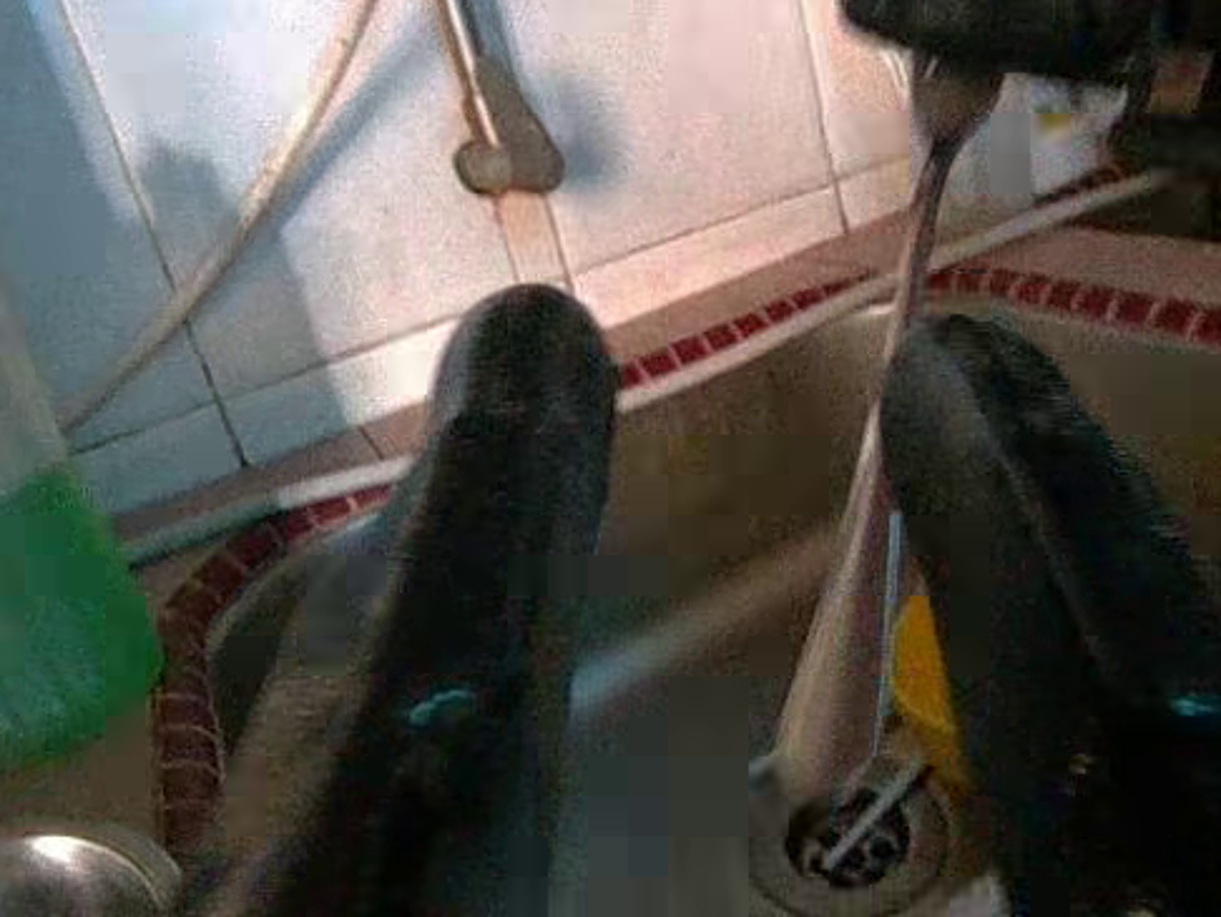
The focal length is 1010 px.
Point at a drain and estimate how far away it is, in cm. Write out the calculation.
Location: (900, 860)
Edge pixels: (749, 837), (953, 837)
Size in pixels = 953 - 749 = 204 px
Physical size ≈ 8.1 cm
Distance = focal length · physical size / size in pixels = 1010 · 8.1 / 204 = 40.1 cm
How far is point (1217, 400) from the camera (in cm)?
42.4
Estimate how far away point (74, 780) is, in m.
0.290
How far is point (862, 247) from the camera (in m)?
0.618
